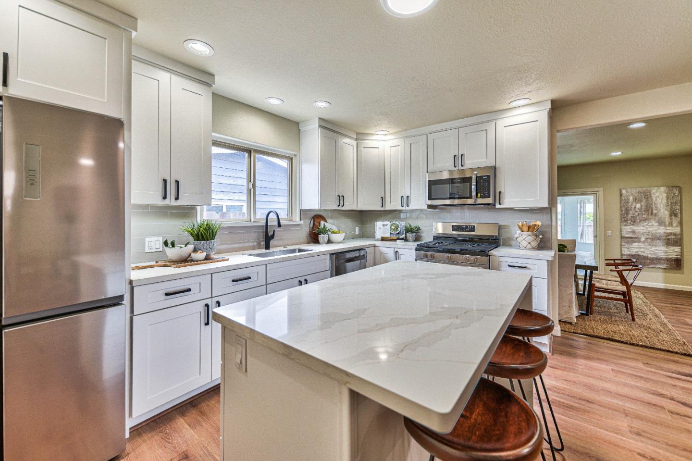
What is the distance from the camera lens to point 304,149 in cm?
354

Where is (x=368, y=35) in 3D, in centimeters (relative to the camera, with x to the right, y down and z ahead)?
(14, -123, 185)

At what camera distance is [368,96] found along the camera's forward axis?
9.17 ft

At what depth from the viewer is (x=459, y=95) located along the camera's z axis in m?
2.76

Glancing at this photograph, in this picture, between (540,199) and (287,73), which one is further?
(540,199)

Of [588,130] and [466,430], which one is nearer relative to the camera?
[466,430]

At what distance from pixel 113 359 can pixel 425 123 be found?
359 centimetres

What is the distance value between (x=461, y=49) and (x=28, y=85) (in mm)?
2404

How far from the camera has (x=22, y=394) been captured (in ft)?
4.25

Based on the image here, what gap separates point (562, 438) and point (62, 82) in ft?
10.9

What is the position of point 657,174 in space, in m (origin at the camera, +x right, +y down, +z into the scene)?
(5.67, -1.02, 5.34)

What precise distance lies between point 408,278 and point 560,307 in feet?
9.63

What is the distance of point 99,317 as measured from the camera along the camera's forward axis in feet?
4.97

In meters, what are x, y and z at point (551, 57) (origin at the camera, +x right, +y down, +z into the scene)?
(1.46, -1.23, 2.09)

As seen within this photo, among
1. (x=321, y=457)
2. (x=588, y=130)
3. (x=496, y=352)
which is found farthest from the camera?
(x=588, y=130)

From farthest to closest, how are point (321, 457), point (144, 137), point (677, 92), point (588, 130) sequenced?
point (588, 130), point (677, 92), point (144, 137), point (321, 457)

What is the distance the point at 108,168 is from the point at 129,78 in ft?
1.87

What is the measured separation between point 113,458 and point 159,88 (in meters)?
2.29

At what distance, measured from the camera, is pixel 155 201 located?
2062 mm

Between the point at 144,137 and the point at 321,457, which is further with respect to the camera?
the point at 144,137

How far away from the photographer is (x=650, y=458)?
61.8 inches

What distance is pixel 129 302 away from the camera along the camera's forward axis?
170cm

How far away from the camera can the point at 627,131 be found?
379cm
